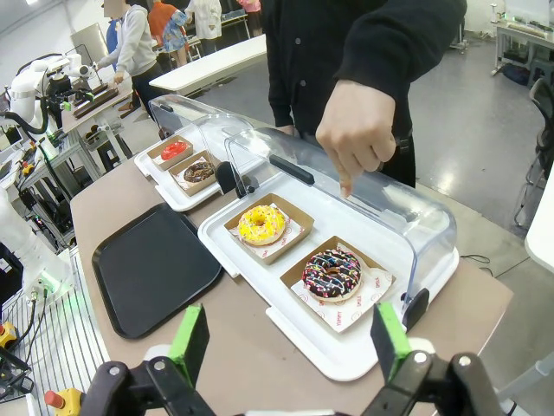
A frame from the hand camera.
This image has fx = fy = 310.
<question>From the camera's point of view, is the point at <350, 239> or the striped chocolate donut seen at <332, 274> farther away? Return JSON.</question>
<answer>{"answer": "point at <350, 239>"}</answer>
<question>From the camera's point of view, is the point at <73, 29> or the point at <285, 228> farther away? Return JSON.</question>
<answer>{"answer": "point at <73, 29>"}</answer>
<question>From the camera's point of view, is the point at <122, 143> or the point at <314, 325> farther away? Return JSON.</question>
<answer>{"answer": "point at <122, 143>"}</answer>
